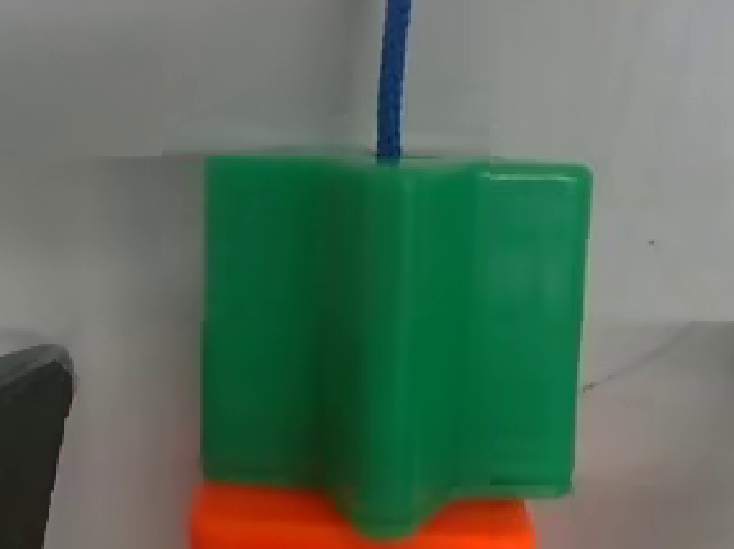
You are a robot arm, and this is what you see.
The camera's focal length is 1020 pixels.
What distance separates the spot at x=242, y=432 from the camera?
8.8 cm
How much distance separates the camera from the spot at x=435, y=522?
8.7 cm
Estimate the distance between the camera and the spot at x=70, y=286.
10.5 cm
I'd like the distance from the camera to the spot at x=450, y=360.
8.3 cm
4.2 cm — is the spot at x=16, y=42 closer than that to the camera? Return a boolean.
False
